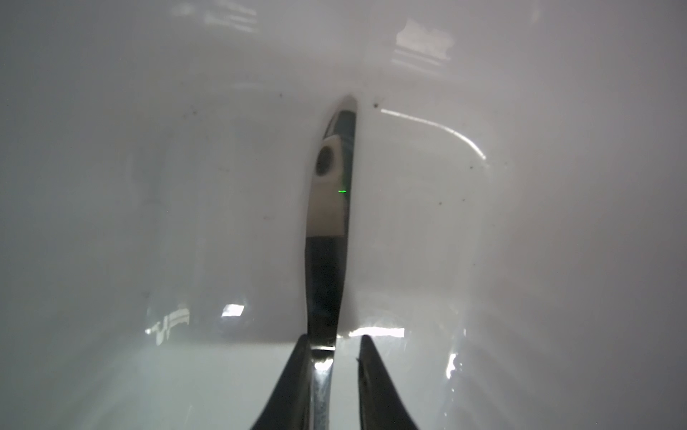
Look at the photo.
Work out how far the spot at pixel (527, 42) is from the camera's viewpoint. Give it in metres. 0.086
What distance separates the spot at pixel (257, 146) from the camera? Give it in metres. 0.085
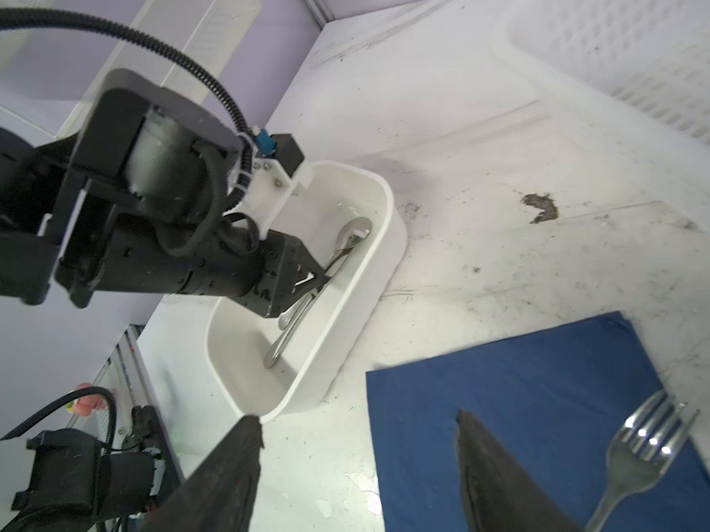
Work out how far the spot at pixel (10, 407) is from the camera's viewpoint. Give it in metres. 0.530
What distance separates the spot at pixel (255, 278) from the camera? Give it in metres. 0.251
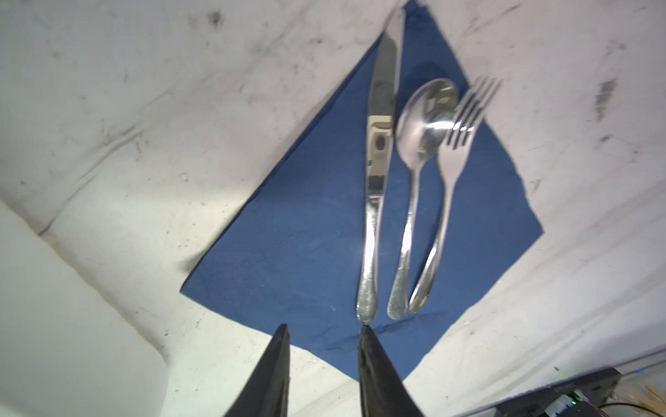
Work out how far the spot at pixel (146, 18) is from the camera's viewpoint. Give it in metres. 0.101
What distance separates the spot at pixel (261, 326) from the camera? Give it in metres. 0.164
